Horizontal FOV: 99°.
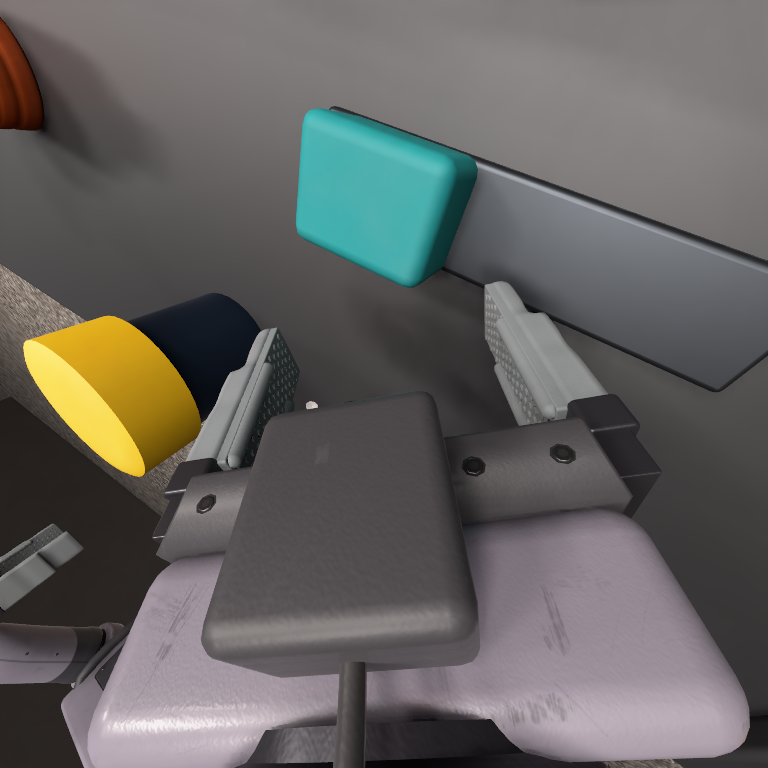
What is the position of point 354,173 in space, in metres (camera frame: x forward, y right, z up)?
(0.149, -0.013, 0.096)

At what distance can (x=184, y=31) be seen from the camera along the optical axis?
21.5cm

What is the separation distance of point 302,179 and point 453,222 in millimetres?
79

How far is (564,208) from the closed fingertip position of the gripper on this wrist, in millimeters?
108

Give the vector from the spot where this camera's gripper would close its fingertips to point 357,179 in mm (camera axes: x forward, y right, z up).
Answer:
(-7, -12, 69)

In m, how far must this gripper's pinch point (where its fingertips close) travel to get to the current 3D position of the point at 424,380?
0.118

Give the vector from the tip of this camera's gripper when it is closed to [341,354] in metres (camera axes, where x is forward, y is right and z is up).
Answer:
(0.140, -0.039, 0.002)

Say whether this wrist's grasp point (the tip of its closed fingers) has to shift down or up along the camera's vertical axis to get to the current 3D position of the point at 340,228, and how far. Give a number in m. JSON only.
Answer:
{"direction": "up", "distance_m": 0.054}

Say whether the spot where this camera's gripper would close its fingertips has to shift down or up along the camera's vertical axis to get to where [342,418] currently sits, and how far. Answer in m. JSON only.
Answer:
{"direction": "down", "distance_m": 0.031}

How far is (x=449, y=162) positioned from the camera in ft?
0.436

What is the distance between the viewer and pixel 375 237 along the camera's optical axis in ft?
0.523

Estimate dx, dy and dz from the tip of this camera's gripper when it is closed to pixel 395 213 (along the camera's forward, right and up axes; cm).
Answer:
(-0.7, 0.5, 5.3)

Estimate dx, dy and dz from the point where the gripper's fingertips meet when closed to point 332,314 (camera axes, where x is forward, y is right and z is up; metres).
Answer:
(0.121, -0.044, 0.034)

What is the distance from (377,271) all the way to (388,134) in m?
0.057

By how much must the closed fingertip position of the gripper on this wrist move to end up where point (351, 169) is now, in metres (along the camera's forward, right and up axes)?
(-0.008, -0.015, 0.073)

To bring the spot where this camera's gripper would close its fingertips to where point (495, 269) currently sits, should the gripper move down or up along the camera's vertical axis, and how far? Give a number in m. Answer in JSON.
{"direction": "up", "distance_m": 0.041}

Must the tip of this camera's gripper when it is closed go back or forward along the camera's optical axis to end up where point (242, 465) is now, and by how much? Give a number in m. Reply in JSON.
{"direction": "back", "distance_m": 0.052}

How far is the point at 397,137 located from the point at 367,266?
0.183 feet

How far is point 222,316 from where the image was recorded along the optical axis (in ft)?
1.011

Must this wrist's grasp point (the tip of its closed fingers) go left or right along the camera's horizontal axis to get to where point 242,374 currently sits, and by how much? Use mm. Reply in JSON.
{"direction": "left", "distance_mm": 55}
